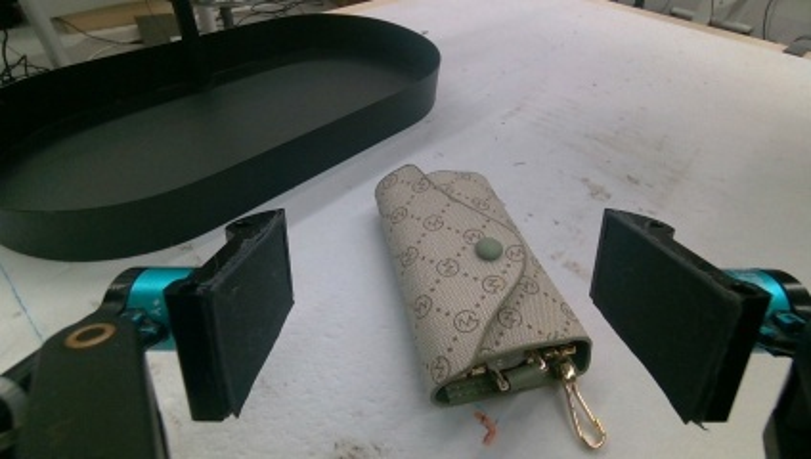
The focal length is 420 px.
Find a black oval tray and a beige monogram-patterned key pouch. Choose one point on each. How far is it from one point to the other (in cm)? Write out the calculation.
Black oval tray: pixel (153, 146), depth ≈ 24.7 cm
Beige monogram-patterned key pouch: pixel (502, 339), depth ≈ 13.7 cm
Gap across the image ≈ 20.2 cm
Depth gap = 24.7 - 13.7 = 11.0 cm
Straight-line distance = √(gap across the image² + depth gap²) = √(20.2² + 11.0²) = 23.0 cm
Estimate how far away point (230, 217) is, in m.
0.21
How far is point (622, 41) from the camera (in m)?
0.47
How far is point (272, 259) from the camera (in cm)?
9.3
